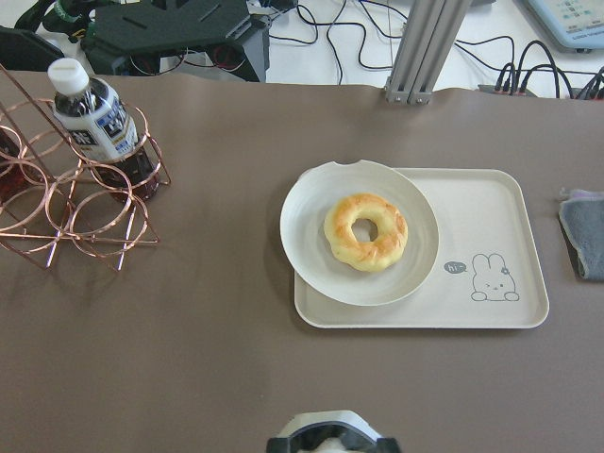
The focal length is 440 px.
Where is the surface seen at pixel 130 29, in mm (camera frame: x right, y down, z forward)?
(-268, -311, 684)

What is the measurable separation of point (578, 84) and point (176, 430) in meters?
0.85

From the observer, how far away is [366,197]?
55.3cm

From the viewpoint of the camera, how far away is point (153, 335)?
50.7 cm

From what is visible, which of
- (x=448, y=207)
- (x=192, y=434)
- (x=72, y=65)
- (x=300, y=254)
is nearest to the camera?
(x=72, y=65)

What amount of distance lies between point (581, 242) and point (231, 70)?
61.4cm

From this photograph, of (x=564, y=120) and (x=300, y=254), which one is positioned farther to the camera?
(x=564, y=120)

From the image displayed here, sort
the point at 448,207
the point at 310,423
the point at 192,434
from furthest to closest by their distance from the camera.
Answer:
the point at 448,207 > the point at 192,434 > the point at 310,423

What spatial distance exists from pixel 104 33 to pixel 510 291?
69.6 cm

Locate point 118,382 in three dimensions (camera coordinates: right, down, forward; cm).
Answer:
(-20.3, 17.0, 48.4)

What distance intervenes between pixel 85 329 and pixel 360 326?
1.047ft

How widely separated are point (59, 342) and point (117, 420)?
115mm

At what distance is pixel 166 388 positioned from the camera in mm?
483

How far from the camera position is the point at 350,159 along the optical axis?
62.1 centimetres

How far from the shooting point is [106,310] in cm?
51.8

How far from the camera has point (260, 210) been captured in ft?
1.91

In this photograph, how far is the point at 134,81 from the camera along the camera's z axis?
66.9 centimetres

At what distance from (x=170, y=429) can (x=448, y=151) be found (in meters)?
0.51

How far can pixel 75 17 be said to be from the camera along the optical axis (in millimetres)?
770

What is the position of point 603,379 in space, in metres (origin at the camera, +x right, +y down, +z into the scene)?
(0.347, 0.174, 0.503)

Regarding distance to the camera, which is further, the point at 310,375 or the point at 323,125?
the point at 323,125

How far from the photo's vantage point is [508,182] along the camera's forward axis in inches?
23.94

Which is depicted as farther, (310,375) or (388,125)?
(388,125)
